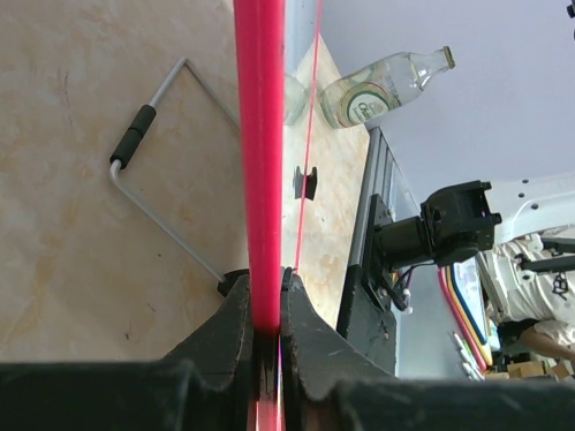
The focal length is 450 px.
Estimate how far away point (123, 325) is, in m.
0.24
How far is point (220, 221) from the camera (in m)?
0.34
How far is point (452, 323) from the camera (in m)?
0.90
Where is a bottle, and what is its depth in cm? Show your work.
Pixel: (395, 80)
Edges: (324, 114), (451, 54)
Apparent size = √((451 - 324)² + (114 - 54)²) = 140 px
Real size ≈ 17.5 cm
Distance = focal length × real size / apparent size = 450 × 17.5 / 140 = 56.2 cm
